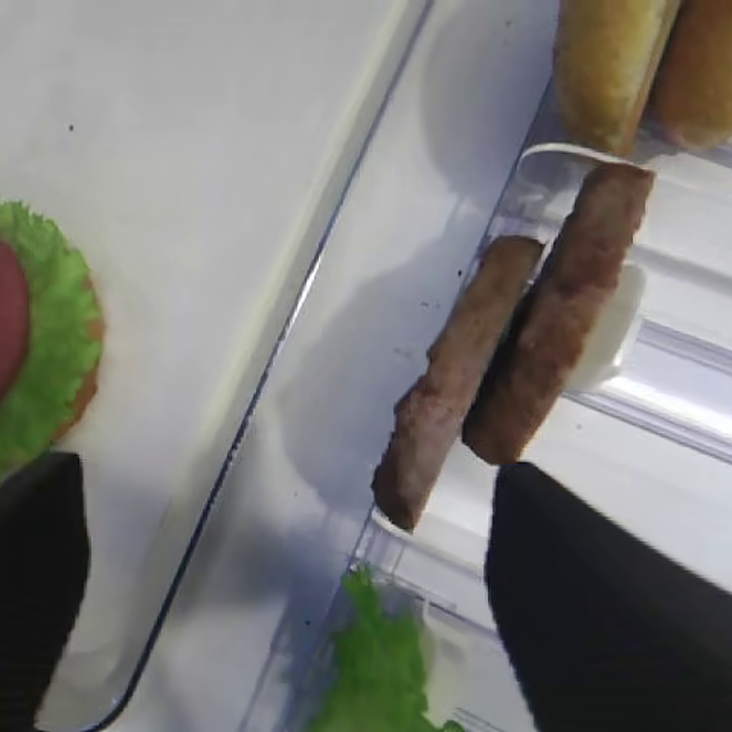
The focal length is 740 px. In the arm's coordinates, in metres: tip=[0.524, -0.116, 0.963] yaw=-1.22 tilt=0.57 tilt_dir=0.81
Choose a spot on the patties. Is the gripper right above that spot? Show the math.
Patties: at (516, 351)
Where the gripper would land: (371, 476)
Error right in the picture ≈ 0.037 m
Error up in the picture ≈ 0.031 m
Picture right, in the arm's axes = (cos(yaw), sin(yaw)) = (cos(-1.22), sin(-1.22)) = (0.344, -0.939)
Picture up, in the arm's axes = (-sin(yaw), cos(yaw)) = (0.939, 0.344)
Move = error right · picture right + error up · picture up = 0.037 · (0.344, -0.939) + 0.031 · (0.939, 0.344) = (0.042, -0.024) m
Target = tip + move = (0.524, -0.116) + (0.042, -0.024) = (0.566, -0.140) m
Length of the move = √(0.042² + (-0.024)²) = 0.048 m
Lined up (within 0.02 m)? 0.048 ≥ 0.02, so no
